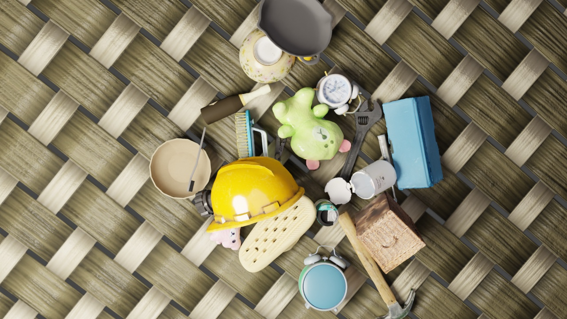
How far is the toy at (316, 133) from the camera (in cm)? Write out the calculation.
Edge pixels: (276, 102), (317, 168)
Real span across the view ≈ 19.6 cm
Span in the image = sqrt((317 - 276)^2 + (168 - 102)^2) = 78 px
Focal length ≈ 410 px
Depth = focal length * real span / span in the image = 410 * 19.6 / 78 = 103.0 cm
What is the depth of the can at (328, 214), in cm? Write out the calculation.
Edge pixels: (326, 199), (326, 226)
Real span across the view ≈ 6.9 cm
Span in the image = 226 - 199 = 27 px
Depth = focal length * real span / span in the image = 410 * 6.9 / 27 = 104.8 cm
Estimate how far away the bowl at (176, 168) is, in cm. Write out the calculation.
Edge pixels: (149, 168), (211, 168)
Real span across the view ≈ 15.9 cm
Span in the image = 211 - 149 = 62 px
Depth = focal length * real span / span in the image = 410 * 15.9 / 62 = 105.1 cm
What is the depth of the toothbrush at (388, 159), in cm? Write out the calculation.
Edge pixels: (381, 134), (396, 201)
Real span across the view ≈ 18.1 cm
Span in the image = sqrt((396 - 381)^2 + (201 - 134)^2) = 69 px
Depth = focal length * real span / span in the image = 410 * 18.1 / 69 = 107.6 cm
